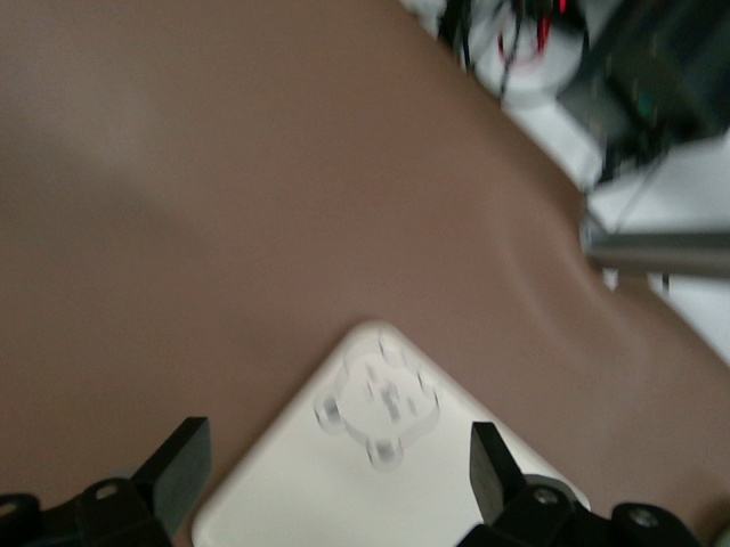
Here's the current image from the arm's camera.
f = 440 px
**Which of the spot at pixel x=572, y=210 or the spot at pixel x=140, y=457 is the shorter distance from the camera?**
spot at pixel x=140, y=457

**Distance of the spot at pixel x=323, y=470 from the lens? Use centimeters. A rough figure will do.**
42

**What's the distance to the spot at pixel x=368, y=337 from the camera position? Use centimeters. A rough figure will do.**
42

